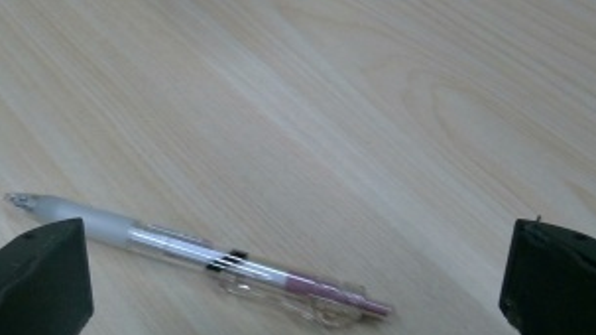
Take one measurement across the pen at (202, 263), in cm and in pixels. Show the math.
Physical span ~ 14.4 cm
Opposite edges: (18, 208), (383, 318)
Span in pixels = sqrt((383 - 18)**2 + (318 - 208)**2) = 381 px
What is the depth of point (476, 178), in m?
0.176
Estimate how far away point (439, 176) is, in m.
0.176
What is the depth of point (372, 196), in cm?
17.2
